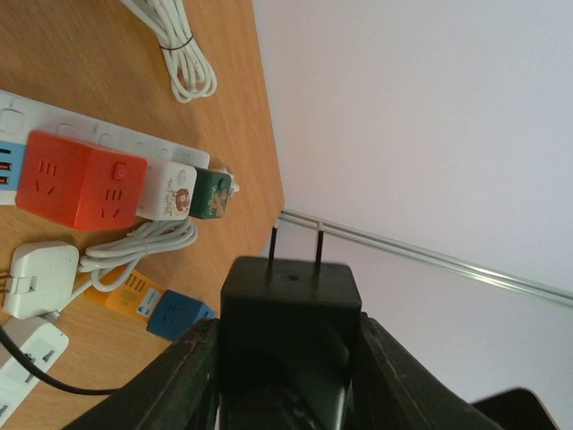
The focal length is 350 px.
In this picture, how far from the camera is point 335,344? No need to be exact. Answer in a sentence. Point 335,344 sits about 9 centimetres away.
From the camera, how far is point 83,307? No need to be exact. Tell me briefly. 38 centimetres or so.
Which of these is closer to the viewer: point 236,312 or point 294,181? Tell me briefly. point 236,312
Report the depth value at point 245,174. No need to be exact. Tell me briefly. 69 centimetres.
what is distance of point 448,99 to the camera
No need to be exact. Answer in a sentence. I'd estimate 54 centimetres.
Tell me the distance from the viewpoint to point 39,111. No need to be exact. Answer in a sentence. It's 25 centimetres away.
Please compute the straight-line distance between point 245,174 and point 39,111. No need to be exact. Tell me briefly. 45 centimetres or so.
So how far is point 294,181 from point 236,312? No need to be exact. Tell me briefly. Around 81 centimetres, point to point.
